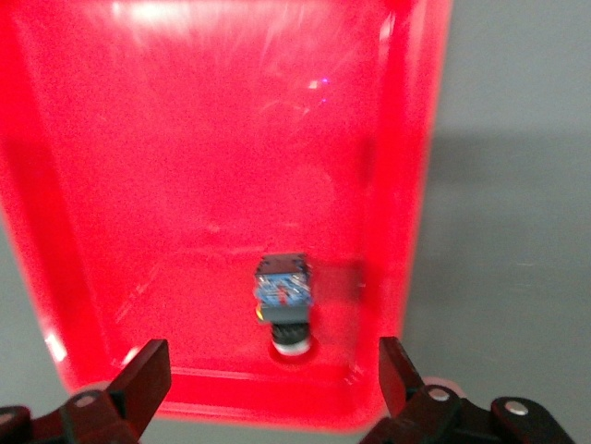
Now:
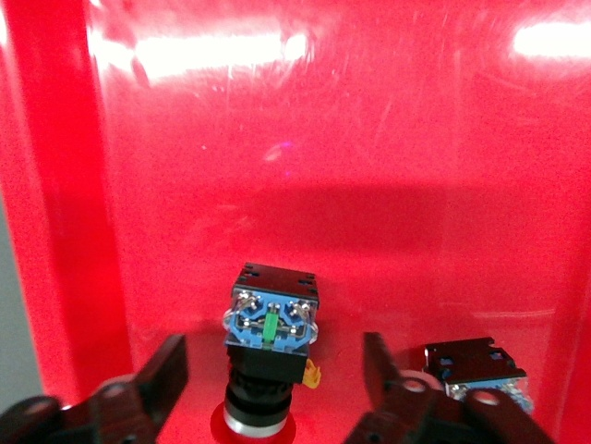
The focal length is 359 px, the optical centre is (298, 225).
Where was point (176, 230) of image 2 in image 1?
[93, 172]
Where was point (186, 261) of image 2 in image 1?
[102, 192]
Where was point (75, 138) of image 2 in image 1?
[18, 112]
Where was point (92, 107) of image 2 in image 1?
[28, 91]
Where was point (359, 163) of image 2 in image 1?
[201, 130]
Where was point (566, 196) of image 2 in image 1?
[345, 155]
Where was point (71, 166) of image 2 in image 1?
[17, 130]
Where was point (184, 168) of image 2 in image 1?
[92, 132]
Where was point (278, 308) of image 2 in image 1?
moved
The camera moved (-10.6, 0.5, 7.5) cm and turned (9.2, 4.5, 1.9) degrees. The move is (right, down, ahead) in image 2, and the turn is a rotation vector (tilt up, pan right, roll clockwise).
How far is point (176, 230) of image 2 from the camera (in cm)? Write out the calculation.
Match in image 1: (93, 172)
Lens distortion: small
Without the rotation = (93, 172) rotated by (-9.2, -4.5, -1.9) degrees = (55, 236)
Parallax in x = 55 - 176 = -121 px
Pixels from centre = 55 - 298 = -243 px
Depth = (focal length · move right - pixels from centre · move ahead) / parallax = (359 · (-10.6) - (-243) · 7.5) / (-121) = (-3805.4 - (-1822.5)) / (-121) = -1982.9 / (-121) = 16.4 cm
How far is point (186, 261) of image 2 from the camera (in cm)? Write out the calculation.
Match in image 1: (102, 192)
Lens distortion: small
Without the rotation = (102, 192) rotated by (-9.2, -4.5, -1.9) degrees = (64, 257)
Parallax in x = 64 - 186 = -122 px
Pixels from centre = 64 - 298 = -234 px
Depth = (focal length · move right - pixels from centre · move ahead) / parallax = (359 · (-10.6) - (-234) · 7.5) / (-122) = (-3805.4 - (-1755)) / (-122) = -2050.4 / (-122) = 16.8 cm
